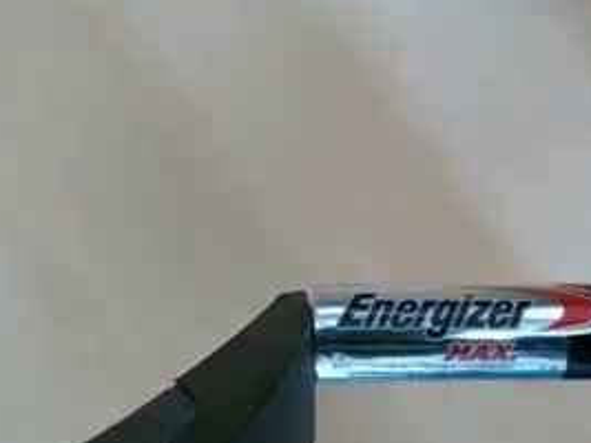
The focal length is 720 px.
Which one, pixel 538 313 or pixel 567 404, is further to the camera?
pixel 567 404

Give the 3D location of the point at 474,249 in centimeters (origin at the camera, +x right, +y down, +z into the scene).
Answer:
(4.4, 0.7, 17.0)

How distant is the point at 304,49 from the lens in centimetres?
15.8

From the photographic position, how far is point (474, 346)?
0.09 metres

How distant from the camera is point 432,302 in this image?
98mm

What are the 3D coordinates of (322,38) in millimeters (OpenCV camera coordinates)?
(6, -40, 158)

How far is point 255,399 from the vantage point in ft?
0.25

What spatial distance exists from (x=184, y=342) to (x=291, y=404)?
9.0 cm

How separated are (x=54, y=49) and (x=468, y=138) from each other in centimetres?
9.3

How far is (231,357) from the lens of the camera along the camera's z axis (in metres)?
0.09

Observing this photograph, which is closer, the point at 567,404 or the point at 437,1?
the point at 437,1

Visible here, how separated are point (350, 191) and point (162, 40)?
53 millimetres

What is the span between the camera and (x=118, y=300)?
0.17m

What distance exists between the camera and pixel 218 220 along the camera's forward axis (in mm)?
168

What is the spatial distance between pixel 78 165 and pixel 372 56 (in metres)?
0.07

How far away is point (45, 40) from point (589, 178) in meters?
0.13

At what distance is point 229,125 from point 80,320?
0.189 ft

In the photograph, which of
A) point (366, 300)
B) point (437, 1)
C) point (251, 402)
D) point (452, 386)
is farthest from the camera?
point (452, 386)

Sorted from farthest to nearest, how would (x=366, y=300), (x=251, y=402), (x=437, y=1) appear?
(x=437, y=1) → (x=366, y=300) → (x=251, y=402)

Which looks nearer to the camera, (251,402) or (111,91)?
(251,402)

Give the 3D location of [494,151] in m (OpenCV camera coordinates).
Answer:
(0.047, -0.016, 0.164)

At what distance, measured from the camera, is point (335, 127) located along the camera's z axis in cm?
16.3

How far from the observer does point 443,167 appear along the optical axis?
165 mm
